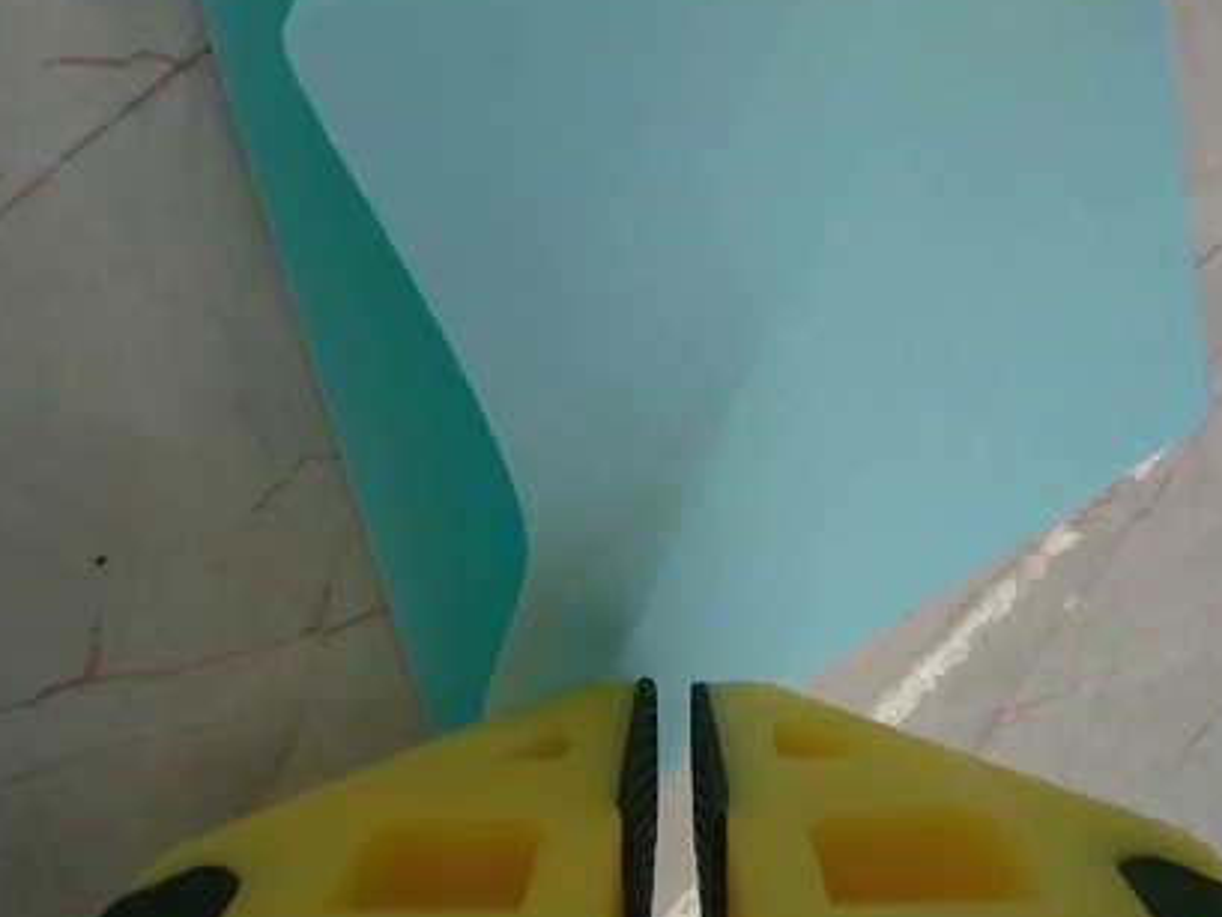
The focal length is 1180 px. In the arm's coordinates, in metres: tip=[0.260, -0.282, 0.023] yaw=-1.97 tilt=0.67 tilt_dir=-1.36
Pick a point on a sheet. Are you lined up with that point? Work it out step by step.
Sheet: pixel (742, 177)
Going straight down, the gripper lands at: (634, 712)
Offset right in the picture ≈ 0.010 m
Offset up in the picture ≈ 0.044 m
Picture right, in the arm's axes = (cos(yaw), sin(yaw)) = (cos(-1.97), sin(-1.97)) = (-0.389, -0.921)
Picture up, in the arm's axes = (-sin(yaw), cos(yaw)) = (0.921, -0.389)
Move = offset right · picture right + offset up · picture up = 0.010 · (-0.389, -0.921) + 0.044 · (0.921, -0.389) = (0.037, -0.026) m
New position = tip + move = (0.260, -0.282) + (0.037, -0.026) = (0.297, -0.308) m
Length of the move = √(0.037² + (-0.026)²) = 0.045 m
Lined up (within 0.02 m)? 0.045 ≥ 0.02, so no
